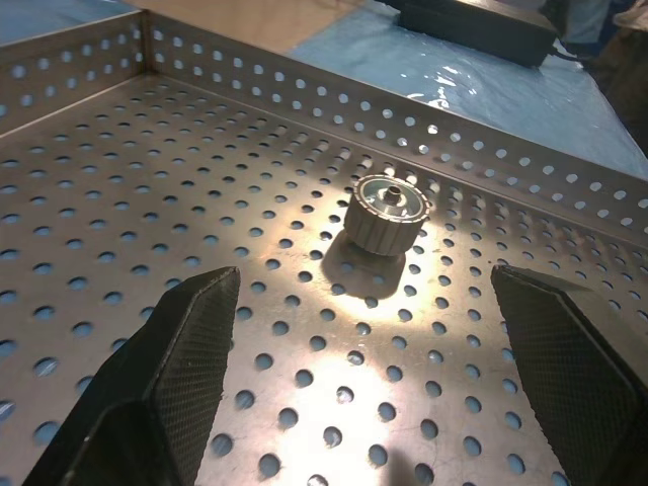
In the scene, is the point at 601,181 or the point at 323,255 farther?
the point at 601,181

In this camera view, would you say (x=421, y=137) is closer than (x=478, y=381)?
No

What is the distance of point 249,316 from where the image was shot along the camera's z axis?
0.154m

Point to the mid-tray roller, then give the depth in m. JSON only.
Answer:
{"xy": [385, 213], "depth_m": 0.176}

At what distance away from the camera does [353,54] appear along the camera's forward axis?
42.1cm

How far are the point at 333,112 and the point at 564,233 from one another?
0.536 ft

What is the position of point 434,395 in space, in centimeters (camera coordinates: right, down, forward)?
(4.1, 5.5, 14.4)

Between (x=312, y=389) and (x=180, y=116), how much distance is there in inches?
7.66

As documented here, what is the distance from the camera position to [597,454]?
6.4cm

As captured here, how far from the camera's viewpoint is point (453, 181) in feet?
0.840

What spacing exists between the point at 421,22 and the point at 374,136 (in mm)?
371

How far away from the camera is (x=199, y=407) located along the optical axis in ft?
0.244

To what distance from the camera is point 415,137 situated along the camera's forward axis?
25.9cm

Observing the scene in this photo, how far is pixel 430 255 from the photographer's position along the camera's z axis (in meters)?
0.202

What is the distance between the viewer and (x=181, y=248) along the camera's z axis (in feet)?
0.565

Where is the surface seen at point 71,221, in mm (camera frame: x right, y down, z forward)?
(-108, -10, 170)

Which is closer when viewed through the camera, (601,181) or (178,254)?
(178,254)

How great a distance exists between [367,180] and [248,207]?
0.199ft
